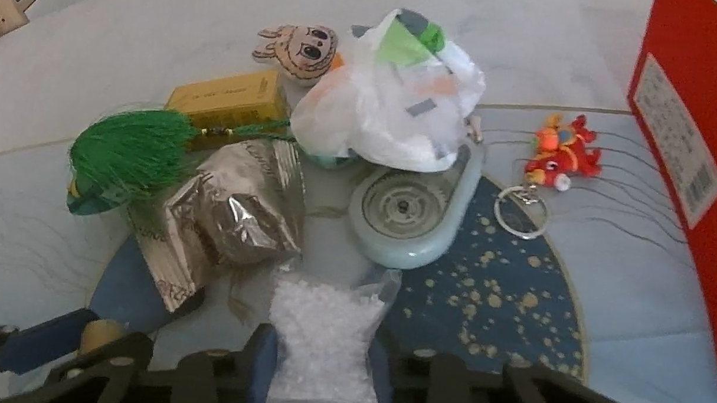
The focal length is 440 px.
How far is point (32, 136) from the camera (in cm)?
33.0
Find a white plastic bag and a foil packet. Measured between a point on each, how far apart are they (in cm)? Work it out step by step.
White plastic bag: at (400, 99), depth: about 17.3 cm
Foil packet: at (236, 213), depth: about 18.2 cm
Difference in the image plane: about 8.2 cm
Depth difference = 18.2 - 17.3 = 0.9 cm
Total distance = sqrt(difference in the image plane^2 + depth difference^2) = sqrt(8.2^2 + 0.9^2) = 8.2 cm
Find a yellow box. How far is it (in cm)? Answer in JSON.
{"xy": [246, 99], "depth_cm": 23.5}
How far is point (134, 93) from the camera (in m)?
0.33
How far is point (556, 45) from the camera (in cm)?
27.3
